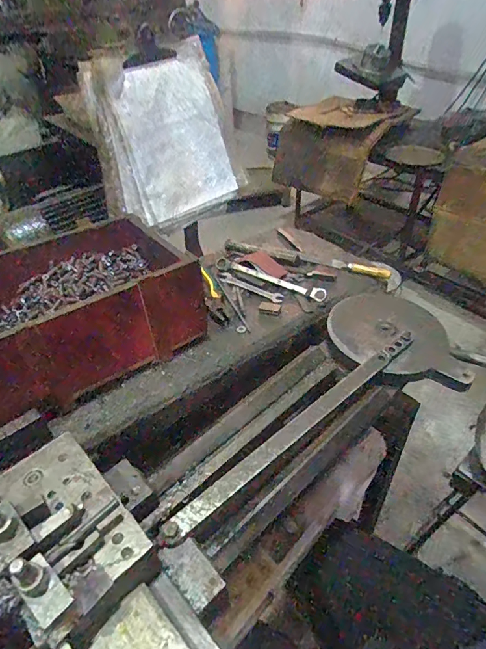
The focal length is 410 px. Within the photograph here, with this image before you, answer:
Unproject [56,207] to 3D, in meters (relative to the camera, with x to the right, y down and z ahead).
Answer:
(-0.395, -0.247, 0.860)

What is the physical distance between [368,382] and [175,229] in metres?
0.518

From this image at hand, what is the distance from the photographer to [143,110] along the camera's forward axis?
0.769 m

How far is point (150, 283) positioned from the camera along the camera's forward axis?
0.740 m

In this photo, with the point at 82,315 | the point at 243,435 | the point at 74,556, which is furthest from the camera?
the point at 82,315

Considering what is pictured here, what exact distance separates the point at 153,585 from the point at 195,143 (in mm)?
779

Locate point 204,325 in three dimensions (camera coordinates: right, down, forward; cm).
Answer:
(-7.0, 0.2, 73.5)

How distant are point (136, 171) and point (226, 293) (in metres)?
0.293

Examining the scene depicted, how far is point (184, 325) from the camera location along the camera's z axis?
72.0 cm

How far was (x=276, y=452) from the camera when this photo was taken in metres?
0.500

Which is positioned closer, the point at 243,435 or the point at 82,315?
the point at 243,435

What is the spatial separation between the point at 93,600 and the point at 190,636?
9.5cm

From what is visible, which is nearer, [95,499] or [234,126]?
[95,499]

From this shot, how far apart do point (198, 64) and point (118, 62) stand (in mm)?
176

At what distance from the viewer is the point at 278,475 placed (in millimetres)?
516

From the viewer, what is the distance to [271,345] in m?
0.708

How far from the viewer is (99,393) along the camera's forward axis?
621 mm

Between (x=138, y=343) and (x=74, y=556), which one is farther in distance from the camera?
(x=138, y=343)

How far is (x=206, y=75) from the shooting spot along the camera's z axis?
835mm

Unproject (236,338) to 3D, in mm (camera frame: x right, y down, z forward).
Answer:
(-11, 25, 725)

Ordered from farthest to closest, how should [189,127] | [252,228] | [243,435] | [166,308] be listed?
[252,228]
[189,127]
[166,308]
[243,435]

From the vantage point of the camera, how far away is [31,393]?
585mm

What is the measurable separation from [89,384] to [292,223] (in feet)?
2.008
